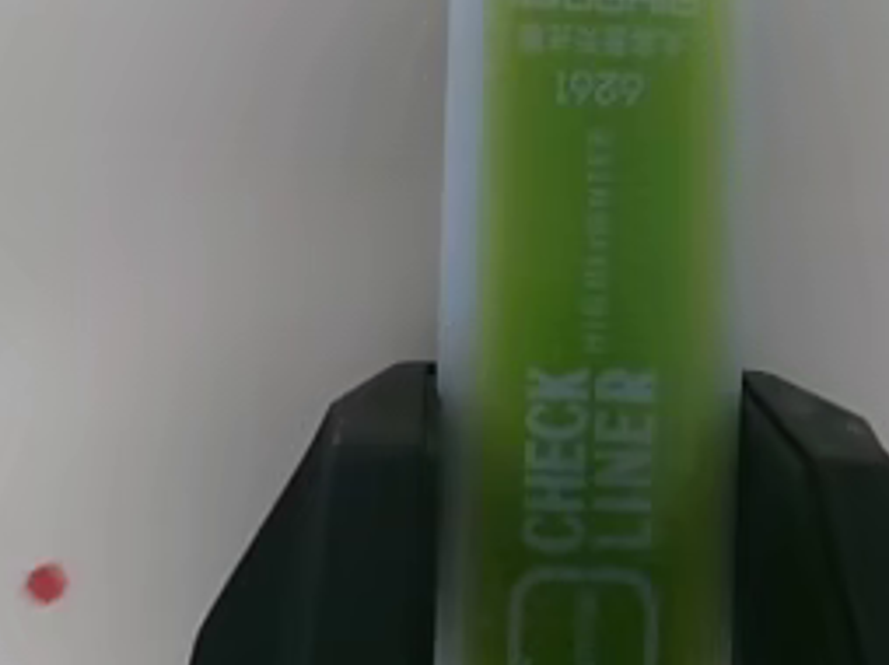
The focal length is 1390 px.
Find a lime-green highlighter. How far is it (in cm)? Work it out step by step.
Pixel: (589, 376)
Edges: (445, 416), (732, 421)
Span in the image = √((732 - 445)² + (421 - 416)²) = 287 px
True span ≈ 2.3 cm
Distance from the camera = focal length × true span / span in the image = 1390 × 2.3 / 287 = 11.1 cm
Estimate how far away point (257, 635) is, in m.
0.09
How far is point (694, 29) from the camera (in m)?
0.11
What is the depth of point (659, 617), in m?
0.11
